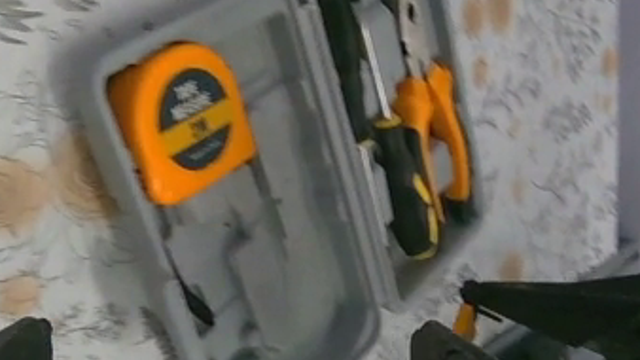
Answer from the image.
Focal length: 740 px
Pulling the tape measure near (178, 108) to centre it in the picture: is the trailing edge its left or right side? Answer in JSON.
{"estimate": "left"}
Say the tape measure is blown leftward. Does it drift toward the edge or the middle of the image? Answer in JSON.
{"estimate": "the edge"}
